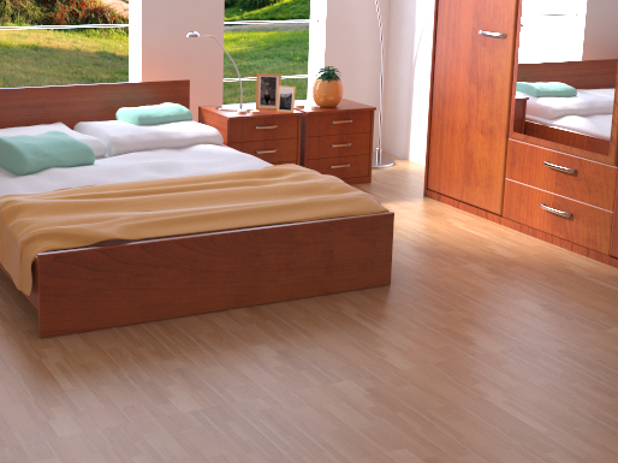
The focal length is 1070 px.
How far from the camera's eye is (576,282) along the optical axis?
442 centimetres

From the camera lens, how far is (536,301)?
4173 millimetres

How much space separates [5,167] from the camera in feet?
15.1

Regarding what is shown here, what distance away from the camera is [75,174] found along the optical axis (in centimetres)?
454

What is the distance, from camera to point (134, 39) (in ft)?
19.4

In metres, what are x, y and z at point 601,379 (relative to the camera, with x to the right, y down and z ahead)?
(0.92, 0.46, 3.48)

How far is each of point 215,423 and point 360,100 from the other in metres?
3.91

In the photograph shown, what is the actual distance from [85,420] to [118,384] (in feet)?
0.85

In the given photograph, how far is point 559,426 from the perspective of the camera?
3.14 meters

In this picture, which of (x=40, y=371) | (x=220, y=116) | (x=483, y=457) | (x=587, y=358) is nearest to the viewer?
(x=483, y=457)

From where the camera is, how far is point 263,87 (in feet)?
18.6

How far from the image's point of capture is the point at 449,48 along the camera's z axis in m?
5.41

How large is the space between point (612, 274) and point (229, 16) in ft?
14.4

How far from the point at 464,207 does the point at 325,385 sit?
2325 millimetres

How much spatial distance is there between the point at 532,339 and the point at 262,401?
1084 millimetres

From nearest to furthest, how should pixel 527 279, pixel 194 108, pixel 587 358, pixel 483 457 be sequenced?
1. pixel 483 457
2. pixel 587 358
3. pixel 527 279
4. pixel 194 108

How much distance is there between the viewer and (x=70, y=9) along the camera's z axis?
7.66 meters

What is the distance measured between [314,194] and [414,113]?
2.33 metres

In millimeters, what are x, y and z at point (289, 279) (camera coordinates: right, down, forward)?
(-76, 180, 4034)

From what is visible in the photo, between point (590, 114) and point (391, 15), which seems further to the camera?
point (391, 15)

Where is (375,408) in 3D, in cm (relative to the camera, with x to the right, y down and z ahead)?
(19, 52, 319)

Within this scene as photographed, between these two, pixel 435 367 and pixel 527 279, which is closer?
pixel 435 367
